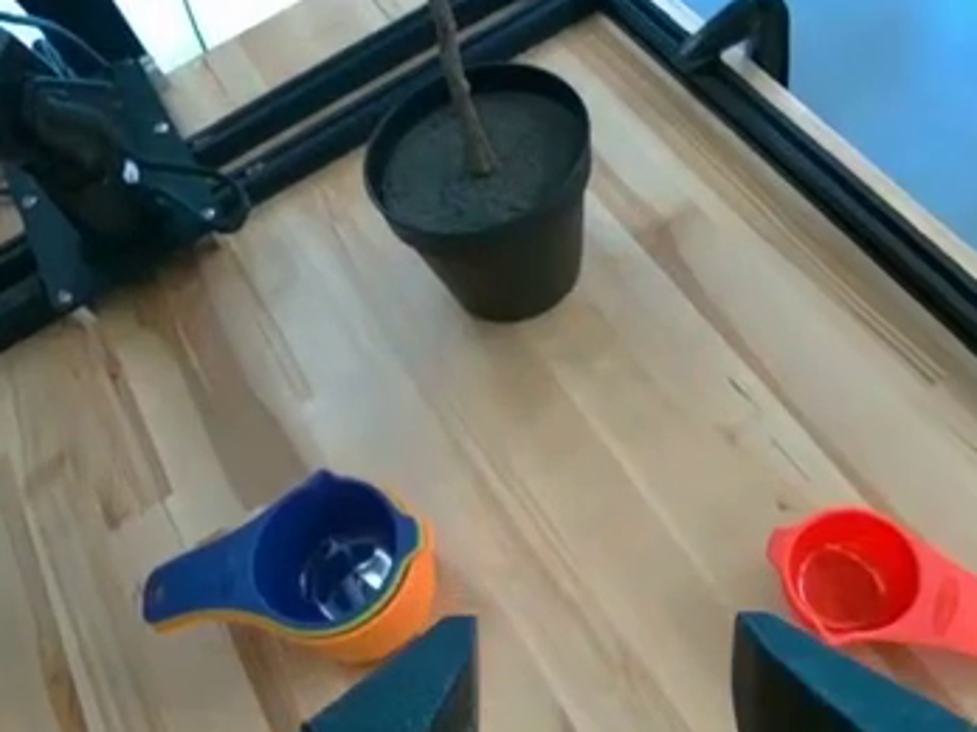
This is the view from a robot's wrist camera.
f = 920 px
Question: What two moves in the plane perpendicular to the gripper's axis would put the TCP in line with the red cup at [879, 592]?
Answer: To line the gripper up with the red cup at [879, 592] in its own frame, it should move 14.8 cm right and 13.1 cm down.

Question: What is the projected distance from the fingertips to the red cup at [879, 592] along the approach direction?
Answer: The gripper's remaining advance to be level with the red cup at [879, 592] is 27.7 cm.

